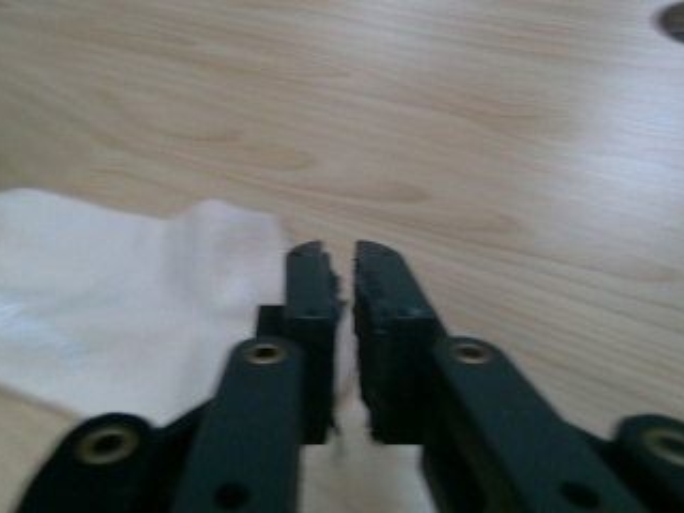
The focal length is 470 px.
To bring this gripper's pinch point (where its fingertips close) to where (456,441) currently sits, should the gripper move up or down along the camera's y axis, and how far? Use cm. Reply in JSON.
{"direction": "down", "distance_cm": 2.0}

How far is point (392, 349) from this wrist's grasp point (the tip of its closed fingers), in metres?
0.038

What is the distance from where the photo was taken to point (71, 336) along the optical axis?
0.499 feet

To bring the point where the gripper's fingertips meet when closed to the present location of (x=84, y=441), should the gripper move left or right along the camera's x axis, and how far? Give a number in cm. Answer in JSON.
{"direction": "left", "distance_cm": 3.1}

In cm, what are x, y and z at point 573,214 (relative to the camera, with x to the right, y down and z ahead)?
(8.3, -1.5, 17.3)

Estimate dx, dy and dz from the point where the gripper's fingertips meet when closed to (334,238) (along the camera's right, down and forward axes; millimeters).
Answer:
(-2, -13, 60)

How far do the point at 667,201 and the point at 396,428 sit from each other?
15.0 centimetres

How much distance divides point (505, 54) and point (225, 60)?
0.478 feet

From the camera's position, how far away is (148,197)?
0.624 ft

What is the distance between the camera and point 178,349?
0.148 meters

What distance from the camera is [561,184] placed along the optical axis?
0.598 feet

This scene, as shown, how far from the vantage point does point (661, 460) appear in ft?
0.188

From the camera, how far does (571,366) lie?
0.140 metres

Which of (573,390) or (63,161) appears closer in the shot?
(573,390)

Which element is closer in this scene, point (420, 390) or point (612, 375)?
point (420, 390)

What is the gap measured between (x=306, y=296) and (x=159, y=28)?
0.269 meters

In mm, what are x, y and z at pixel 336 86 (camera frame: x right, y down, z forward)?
(-3, -84, 230)

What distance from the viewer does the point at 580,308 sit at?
15.1 centimetres

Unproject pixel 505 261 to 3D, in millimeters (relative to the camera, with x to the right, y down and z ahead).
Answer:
(55, 2, 163)

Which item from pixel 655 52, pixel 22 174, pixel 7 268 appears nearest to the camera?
pixel 7 268

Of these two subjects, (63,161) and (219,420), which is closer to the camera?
(219,420)

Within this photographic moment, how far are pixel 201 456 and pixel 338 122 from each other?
0.596 feet

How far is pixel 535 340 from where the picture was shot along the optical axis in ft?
0.475

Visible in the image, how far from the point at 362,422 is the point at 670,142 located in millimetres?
166

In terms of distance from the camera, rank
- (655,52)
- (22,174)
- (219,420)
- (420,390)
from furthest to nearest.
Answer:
(655,52) > (22,174) > (420,390) > (219,420)

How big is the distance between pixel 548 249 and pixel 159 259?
13.9cm

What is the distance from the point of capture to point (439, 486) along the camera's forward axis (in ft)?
0.237
